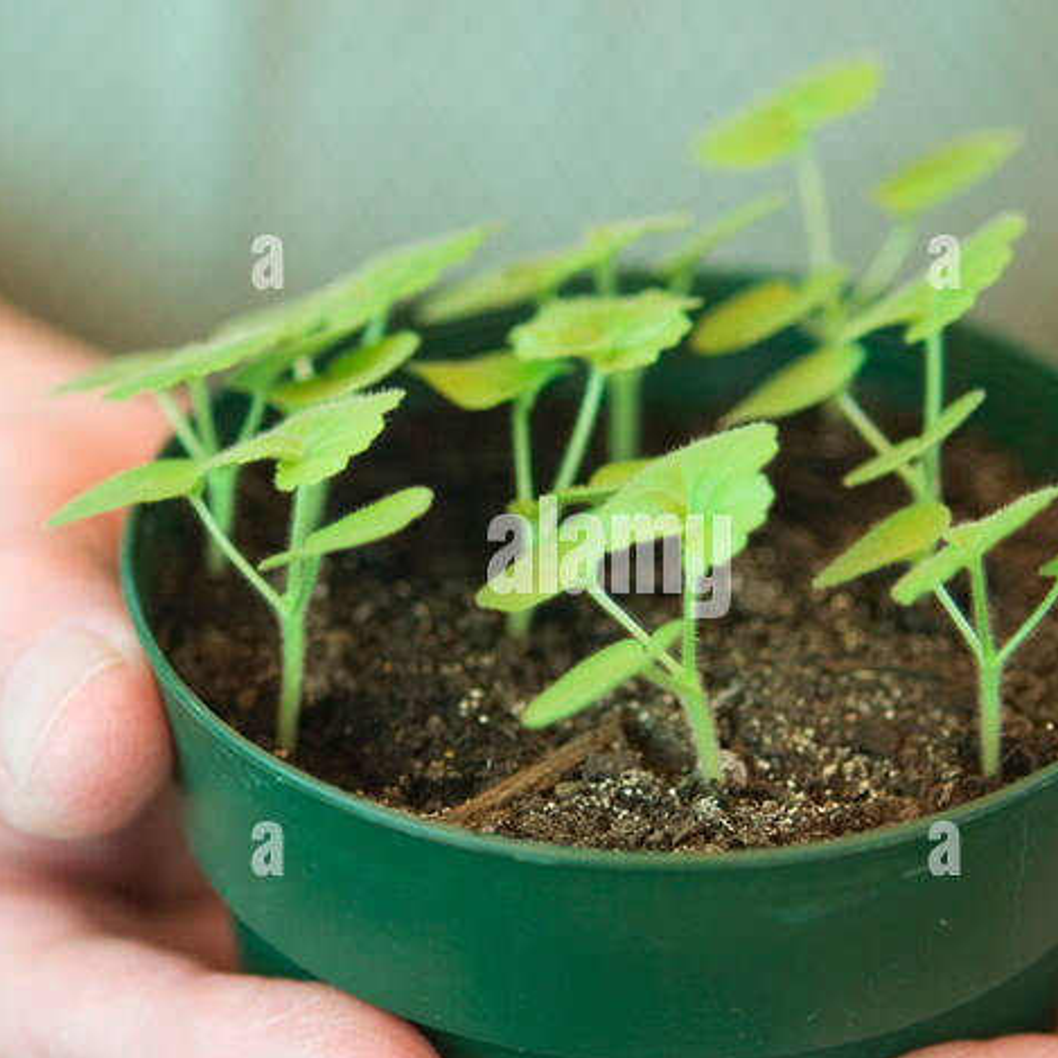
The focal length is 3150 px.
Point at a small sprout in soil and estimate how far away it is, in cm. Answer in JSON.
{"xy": [871, 292], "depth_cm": 37.1}
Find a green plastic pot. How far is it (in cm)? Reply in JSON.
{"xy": [680, 955], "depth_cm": 29.9}
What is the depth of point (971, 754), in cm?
33.0
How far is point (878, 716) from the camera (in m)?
0.335
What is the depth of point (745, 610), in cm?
35.4
